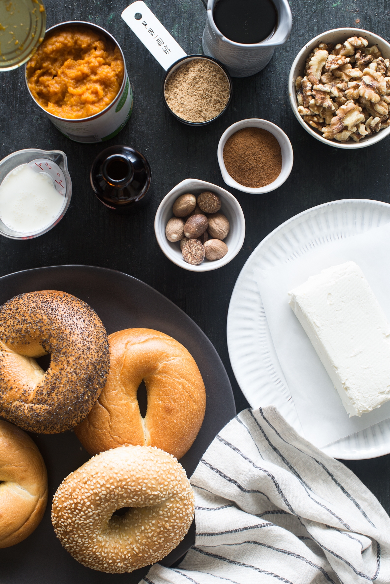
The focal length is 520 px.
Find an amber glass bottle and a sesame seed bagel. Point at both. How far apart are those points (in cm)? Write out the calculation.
Amber glass bottle: pixel (121, 179), depth ≈ 40.9 cm
Sesame seed bagel: pixel (118, 492), depth ≈ 39.3 cm
Offset in the image plane ≈ 24.2 cm
Depth offset = 40.9 - 39.3 = 1.6 cm
Total distance = sqrt(offset in the image plane^2 + depth offset^2) = sqrt(24.2^2 + 1.6^2) = 24.3 cm
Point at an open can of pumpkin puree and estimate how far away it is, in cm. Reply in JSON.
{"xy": [86, 91], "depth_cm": 39.1}
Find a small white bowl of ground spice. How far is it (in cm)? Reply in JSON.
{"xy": [255, 156], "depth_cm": 43.6}
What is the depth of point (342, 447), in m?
0.452
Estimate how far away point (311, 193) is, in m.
0.469
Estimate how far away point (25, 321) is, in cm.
40.3
